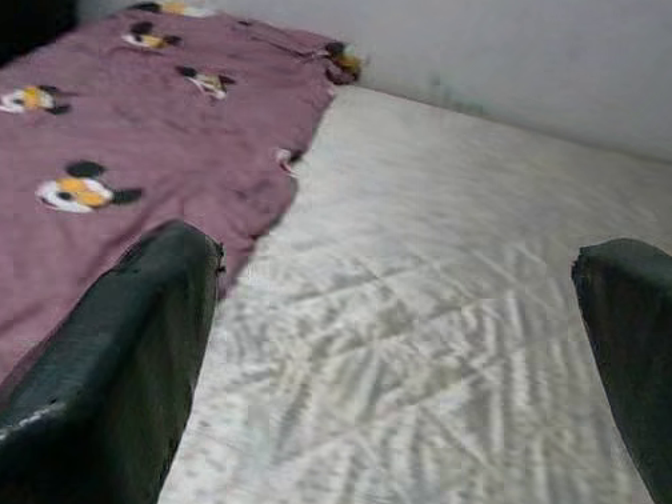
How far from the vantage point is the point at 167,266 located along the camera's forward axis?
0.079 m

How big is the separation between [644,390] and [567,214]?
1.061 metres

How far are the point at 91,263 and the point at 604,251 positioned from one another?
0.662m

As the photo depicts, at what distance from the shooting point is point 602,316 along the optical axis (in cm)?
9.2

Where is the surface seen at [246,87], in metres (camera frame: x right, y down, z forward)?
(-0.199, -0.362, 1.194)

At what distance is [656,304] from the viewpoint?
0.246 ft

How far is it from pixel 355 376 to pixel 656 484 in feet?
1.834

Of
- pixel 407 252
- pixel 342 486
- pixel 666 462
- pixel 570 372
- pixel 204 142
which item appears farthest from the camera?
pixel 204 142

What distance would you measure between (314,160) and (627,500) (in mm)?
723

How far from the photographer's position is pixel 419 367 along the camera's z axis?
2.147ft

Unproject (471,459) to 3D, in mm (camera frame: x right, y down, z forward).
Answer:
(139, 212, 563)

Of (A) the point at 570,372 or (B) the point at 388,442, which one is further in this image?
(A) the point at 570,372

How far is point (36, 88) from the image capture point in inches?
40.46

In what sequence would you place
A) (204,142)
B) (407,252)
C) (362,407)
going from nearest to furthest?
(362,407), (407,252), (204,142)

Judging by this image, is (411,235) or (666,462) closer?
(666,462)

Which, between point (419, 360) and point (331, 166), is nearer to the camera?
point (419, 360)

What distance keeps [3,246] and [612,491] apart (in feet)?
2.417

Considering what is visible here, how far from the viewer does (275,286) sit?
2.379 feet

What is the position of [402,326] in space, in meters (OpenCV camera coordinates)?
(0.085, 0.096, 0.706)

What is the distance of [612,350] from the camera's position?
0.293 feet

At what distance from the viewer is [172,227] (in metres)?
0.092

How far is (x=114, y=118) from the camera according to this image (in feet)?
3.215

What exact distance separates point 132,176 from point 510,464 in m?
0.658
